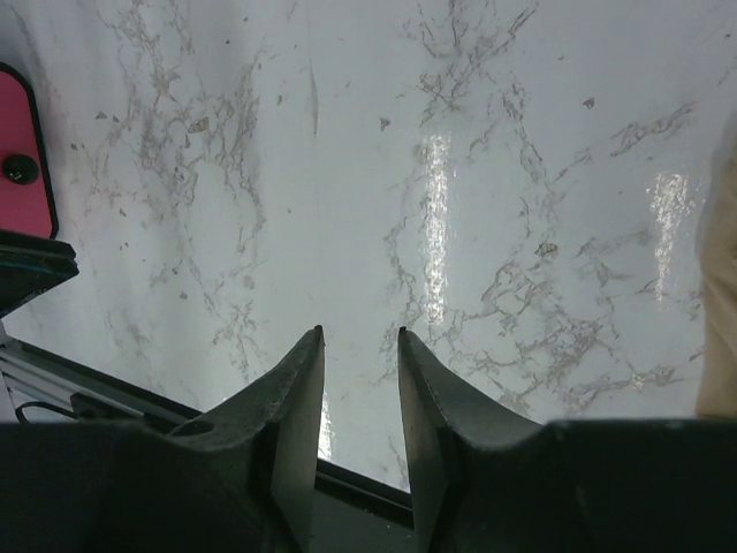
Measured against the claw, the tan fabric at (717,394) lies right.
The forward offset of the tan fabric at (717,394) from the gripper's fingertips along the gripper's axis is three centimetres.
